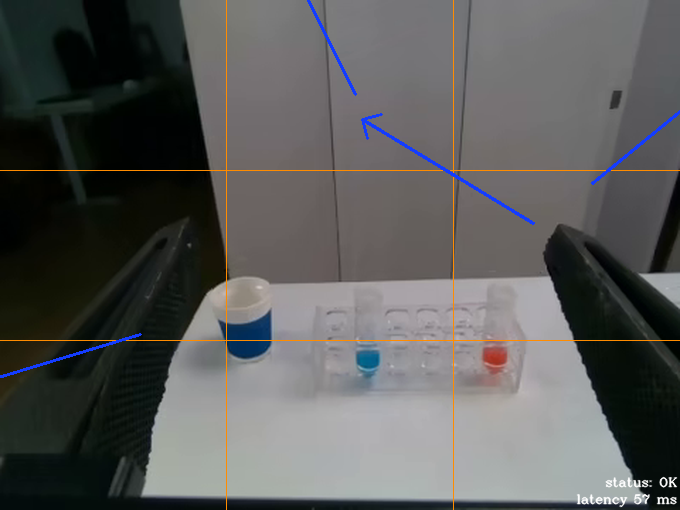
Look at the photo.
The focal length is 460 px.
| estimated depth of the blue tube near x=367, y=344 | 0.5 metres |
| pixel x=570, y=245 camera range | 0.1 metres |
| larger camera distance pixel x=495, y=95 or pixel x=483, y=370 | pixel x=495, y=95 |
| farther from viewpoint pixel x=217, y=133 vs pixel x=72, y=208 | pixel x=72, y=208 |
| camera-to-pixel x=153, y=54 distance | 3.4 metres |
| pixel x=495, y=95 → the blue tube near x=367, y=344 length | 1.0 metres |
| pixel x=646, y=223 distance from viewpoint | 1.4 metres |
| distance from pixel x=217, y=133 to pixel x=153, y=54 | 2.7 metres |
